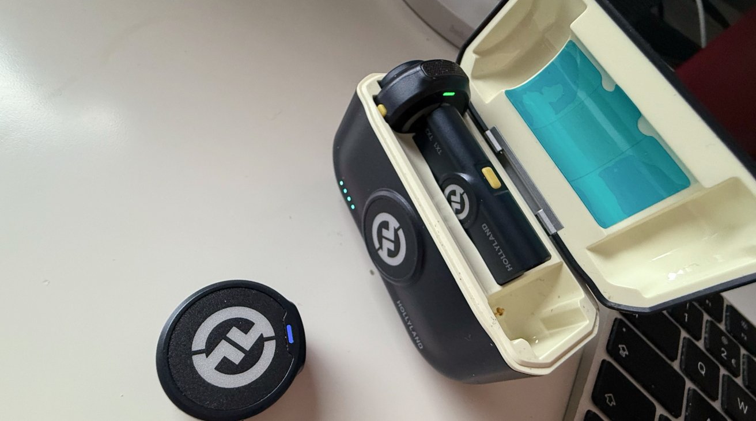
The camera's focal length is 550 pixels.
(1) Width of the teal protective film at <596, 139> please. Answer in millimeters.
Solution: 28 millimeters
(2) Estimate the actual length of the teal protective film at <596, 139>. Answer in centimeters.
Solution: 4.1 centimeters
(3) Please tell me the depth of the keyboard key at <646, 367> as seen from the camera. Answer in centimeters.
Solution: 15.0 centimeters
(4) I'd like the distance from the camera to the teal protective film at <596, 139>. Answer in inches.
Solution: 5.1 inches
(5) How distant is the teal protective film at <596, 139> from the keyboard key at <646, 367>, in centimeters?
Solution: 6.6 centimeters
